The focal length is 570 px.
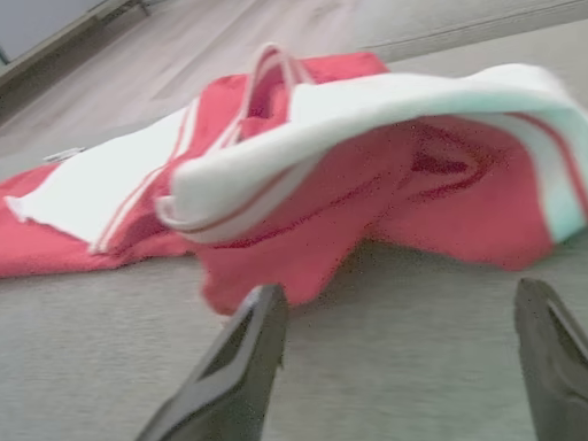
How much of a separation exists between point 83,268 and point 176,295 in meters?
0.068

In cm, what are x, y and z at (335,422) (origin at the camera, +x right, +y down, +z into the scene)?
(1.2, 5.7, 15.9)

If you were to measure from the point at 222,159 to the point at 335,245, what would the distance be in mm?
44

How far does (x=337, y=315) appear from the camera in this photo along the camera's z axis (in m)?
0.190

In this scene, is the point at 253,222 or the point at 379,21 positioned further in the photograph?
the point at 379,21

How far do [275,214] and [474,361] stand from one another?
7.1cm

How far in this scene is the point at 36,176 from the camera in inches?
15.76

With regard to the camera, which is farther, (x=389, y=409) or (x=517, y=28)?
(x=517, y=28)

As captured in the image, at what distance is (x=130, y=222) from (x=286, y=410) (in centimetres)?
13.3

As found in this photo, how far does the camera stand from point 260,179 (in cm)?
15.3

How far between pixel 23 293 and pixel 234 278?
0.165 m

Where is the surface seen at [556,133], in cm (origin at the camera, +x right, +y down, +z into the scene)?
(7.6, -2.6, 15.7)

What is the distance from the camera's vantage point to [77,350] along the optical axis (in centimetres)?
23.8

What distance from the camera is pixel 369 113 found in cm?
14.8

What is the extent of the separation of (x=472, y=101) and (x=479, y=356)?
71mm

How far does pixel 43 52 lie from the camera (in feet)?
8.201

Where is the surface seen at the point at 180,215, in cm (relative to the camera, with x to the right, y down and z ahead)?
(-2.9, -0.1, 15.9)

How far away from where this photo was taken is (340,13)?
6.281ft

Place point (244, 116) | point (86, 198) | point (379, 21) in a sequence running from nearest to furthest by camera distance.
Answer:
point (244, 116), point (86, 198), point (379, 21)

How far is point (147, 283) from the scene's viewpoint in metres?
0.253

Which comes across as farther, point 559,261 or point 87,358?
point 87,358

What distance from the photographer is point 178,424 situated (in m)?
0.080

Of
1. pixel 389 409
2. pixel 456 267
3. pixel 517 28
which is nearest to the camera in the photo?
pixel 389 409
